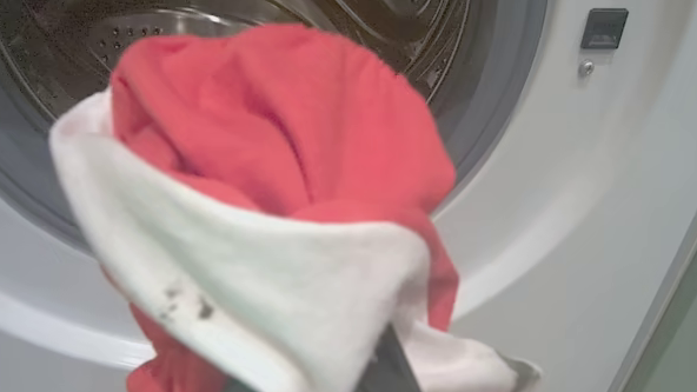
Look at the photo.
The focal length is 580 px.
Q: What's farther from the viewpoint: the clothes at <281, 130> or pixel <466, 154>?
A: pixel <466, 154>
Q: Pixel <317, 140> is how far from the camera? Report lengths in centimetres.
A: 10.0 centimeters
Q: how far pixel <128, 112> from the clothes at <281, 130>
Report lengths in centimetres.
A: 2.7 centimeters
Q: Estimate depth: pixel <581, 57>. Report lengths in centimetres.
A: 33.7 centimeters
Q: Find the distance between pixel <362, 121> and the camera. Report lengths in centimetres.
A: 10.8 centimeters
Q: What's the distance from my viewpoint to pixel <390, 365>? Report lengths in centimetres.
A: 8.5 centimeters
